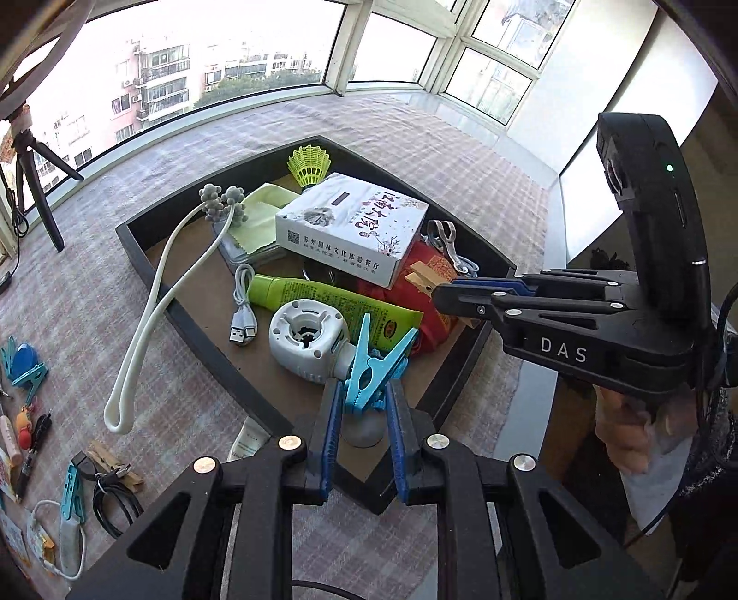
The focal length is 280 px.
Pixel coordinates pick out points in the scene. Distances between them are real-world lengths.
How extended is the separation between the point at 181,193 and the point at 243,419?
243 mm

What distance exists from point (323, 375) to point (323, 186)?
192 mm

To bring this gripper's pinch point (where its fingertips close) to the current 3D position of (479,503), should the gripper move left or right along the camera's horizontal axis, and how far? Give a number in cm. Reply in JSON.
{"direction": "right", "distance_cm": 2.7}

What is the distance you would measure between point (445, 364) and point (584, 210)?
0.687m

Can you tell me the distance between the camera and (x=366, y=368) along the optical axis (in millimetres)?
129

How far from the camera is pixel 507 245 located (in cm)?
42.9

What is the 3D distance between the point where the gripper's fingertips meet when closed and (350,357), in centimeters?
7.8

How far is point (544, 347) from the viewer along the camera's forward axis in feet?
0.303

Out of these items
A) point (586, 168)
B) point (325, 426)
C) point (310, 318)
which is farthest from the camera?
point (586, 168)

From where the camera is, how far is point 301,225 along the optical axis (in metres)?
0.227

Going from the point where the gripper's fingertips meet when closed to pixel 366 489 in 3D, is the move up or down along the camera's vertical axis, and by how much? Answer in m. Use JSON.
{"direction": "down", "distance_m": 0.076}

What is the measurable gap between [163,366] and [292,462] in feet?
0.648

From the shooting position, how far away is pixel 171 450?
165 millimetres

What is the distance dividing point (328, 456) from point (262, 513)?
29 millimetres

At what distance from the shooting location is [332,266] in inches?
9.64

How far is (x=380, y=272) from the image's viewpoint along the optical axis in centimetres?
22.9

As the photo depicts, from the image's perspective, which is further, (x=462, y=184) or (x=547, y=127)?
(x=547, y=127)

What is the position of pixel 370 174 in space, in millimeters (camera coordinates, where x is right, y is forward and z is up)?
(8, 357, 191)

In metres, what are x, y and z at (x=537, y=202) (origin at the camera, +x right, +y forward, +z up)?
(0.460, 0.611, 0.294)

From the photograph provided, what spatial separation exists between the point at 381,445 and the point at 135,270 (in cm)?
29.6

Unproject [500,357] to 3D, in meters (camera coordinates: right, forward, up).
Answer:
(0.157, 0.298, -0.051)

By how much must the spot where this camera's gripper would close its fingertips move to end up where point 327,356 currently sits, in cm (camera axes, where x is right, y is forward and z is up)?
(-2.5, 6.1, 0.5)

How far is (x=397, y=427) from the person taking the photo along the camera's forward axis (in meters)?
0.087

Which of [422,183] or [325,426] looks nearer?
[325,426]

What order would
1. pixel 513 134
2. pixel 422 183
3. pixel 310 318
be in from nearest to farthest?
pixel 310 318
pixel 422 183
pixel 513 134

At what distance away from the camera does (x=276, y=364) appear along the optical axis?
0.741ft
